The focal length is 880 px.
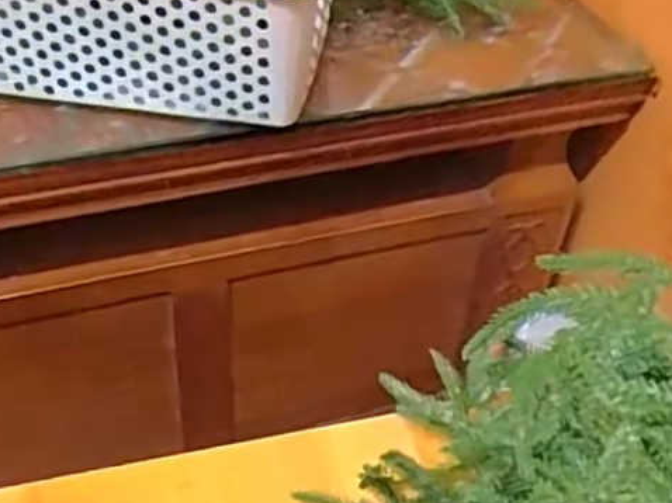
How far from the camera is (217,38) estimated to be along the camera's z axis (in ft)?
1.865

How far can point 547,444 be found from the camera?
366mm

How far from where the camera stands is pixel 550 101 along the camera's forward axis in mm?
722

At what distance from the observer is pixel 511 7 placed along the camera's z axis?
81.7 cm

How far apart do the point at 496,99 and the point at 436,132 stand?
5.4 cm

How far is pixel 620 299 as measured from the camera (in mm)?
409

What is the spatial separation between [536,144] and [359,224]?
197 mm

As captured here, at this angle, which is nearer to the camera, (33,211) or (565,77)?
(33,211)

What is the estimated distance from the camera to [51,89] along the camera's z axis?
0.623m

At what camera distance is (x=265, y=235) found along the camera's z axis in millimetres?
756

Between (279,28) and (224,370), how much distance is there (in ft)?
1.339

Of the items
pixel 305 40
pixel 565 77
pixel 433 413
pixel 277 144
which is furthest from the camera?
pixel 565 77

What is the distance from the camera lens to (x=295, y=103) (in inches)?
23.89

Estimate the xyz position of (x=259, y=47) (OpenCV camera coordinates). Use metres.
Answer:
(-0.050, -0.135, 0.570)

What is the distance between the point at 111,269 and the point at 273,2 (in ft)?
0.927

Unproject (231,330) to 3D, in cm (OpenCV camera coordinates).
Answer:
(-9.9, 7.5, 82.9)

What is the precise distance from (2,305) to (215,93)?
0.843ft

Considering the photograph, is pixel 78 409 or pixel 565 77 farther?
pixel 78 409

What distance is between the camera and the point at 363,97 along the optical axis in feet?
2.223

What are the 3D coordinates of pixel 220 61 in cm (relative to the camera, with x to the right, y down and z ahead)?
(-7.8, -12.9, 58.4)

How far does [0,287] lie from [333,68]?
0.323 m

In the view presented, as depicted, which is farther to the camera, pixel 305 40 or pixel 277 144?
pixel 277 144

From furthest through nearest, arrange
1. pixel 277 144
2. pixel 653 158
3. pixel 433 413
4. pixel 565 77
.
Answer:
pixel 653 158 > pixel 565 77 > pixel 277 144 > pixel 433 413
